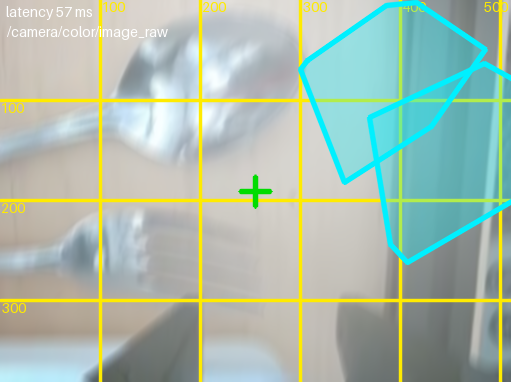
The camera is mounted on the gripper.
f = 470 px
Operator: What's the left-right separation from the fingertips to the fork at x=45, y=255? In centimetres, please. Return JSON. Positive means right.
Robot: {"right_cm": -6.7}
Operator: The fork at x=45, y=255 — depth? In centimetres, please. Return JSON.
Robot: {"result_cm": 15.1}
